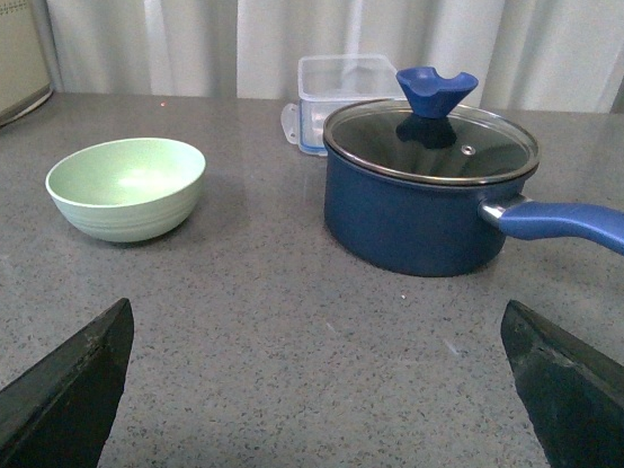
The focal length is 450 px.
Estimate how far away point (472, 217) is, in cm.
30.4
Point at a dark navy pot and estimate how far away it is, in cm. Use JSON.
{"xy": [429, 188], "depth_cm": 29.3}
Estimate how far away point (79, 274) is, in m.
0.347
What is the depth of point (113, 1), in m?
0.690
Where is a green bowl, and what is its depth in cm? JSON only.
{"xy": [126, 188], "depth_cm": 43.2}
